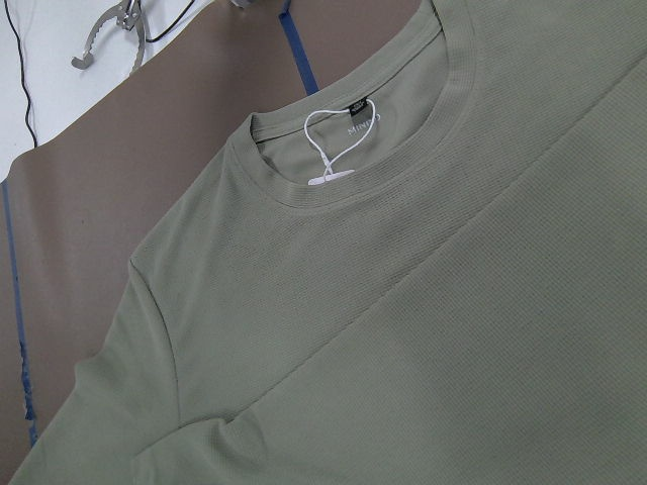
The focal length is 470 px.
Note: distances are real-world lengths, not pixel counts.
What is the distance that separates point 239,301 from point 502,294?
195 millimetres

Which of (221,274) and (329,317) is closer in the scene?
(329,317)

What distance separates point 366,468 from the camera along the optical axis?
29.6 centimetres

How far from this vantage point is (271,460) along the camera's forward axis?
32.9 centimetres

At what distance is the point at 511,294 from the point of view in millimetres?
274

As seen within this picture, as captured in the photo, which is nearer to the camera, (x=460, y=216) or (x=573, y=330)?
(x=573, y=330)

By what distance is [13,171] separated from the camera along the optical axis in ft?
1.796

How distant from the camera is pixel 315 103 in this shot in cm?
36.0

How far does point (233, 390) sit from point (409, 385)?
5.55 inches

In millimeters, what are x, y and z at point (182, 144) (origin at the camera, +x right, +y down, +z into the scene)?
(-129, -87, 423)

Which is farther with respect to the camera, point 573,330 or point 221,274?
point 221,274

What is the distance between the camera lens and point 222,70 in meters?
0.412

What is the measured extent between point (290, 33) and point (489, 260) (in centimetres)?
24.3

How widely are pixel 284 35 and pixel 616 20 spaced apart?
236 millimetres

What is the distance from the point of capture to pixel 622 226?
0.253 m

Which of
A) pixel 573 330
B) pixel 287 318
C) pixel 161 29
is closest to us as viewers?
pixel 573 330

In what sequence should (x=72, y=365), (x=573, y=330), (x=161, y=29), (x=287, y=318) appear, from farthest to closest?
(x=161, y=29)
(x=72, y=365)
(x=287, y=318)
(x=573, y=330)

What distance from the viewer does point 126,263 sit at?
435 mm

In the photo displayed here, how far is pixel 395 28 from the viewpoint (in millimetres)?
338

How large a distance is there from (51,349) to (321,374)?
12.22 inches

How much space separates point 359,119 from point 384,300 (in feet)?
0.438

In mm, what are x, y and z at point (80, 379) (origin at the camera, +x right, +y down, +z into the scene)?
(-229, 130, 438)

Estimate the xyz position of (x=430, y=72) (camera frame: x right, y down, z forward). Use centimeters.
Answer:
(7.2, -11.6, 32.0)
